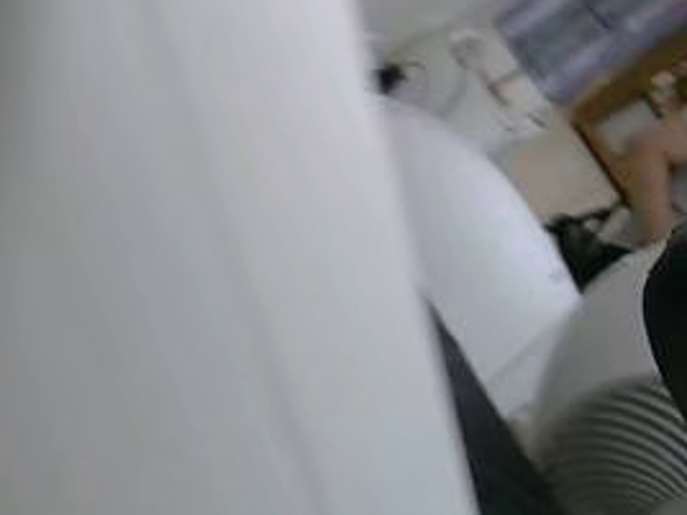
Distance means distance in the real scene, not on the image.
distance the spot at (103, 26) to the spot at (214, 24): 0.7 cm
farther item, the spot at (139, 295) vs the spot at (667, 331): the spot at (667, 331)
camera-to-spot at (214, 24) distance: 5.3 cm
the spot at (103, 339) distance from viewpoint: 5.0 cm
